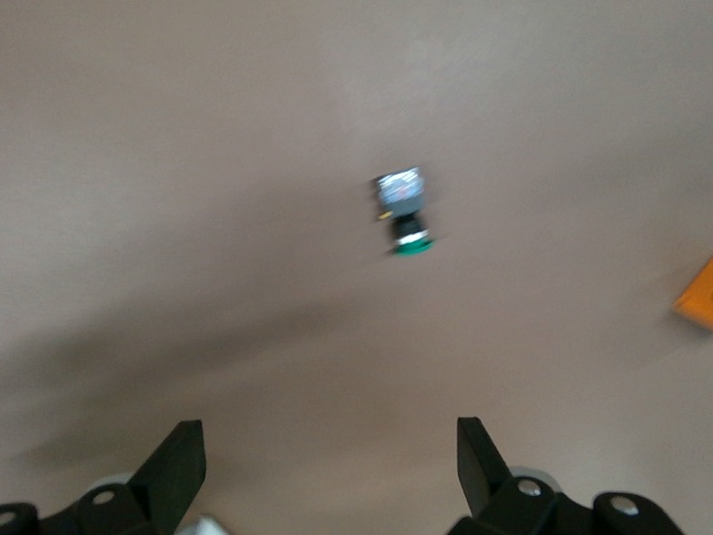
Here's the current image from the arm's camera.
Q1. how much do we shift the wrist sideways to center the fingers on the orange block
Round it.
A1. For the orange block: 0.36 meters to the right.

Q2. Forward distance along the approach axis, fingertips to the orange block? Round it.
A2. Roughly 0.27 meters.

